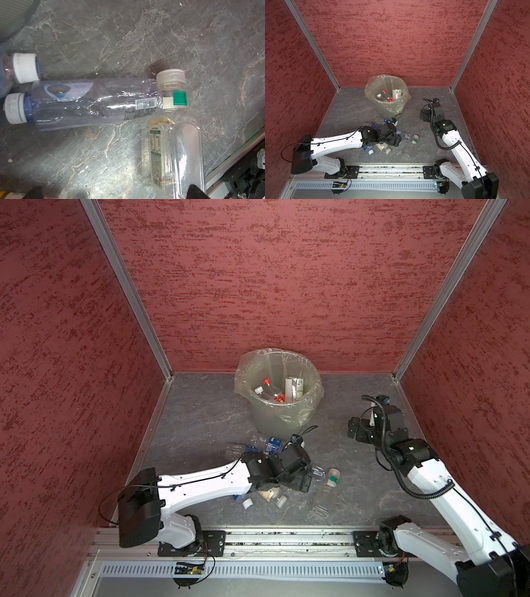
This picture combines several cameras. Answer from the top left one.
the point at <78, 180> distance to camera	19.8cm
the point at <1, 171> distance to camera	16.6cm
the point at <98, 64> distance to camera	23.0cm
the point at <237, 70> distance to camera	33.3cm
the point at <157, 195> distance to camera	23.7cm
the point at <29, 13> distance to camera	19.8cm
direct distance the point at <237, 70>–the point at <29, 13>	37.4cm
